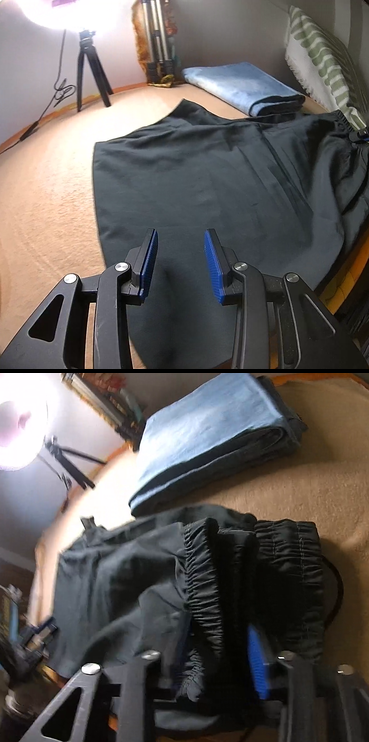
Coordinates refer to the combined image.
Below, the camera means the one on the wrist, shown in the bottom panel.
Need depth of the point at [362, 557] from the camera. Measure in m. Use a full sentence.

Looking through the camera, the point at [362, 557] is about 0.118 metres away.

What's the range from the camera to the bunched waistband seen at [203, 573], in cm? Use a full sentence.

Relative to the camera, the bunched waistband seen at [203, 573] sits at a depth of 10.7 centimetres.

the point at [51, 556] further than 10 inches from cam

Yes

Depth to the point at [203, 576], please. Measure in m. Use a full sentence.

The camera sees the point at [203, 576] at a depth of 0.107 metres.

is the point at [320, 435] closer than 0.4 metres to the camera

Yes

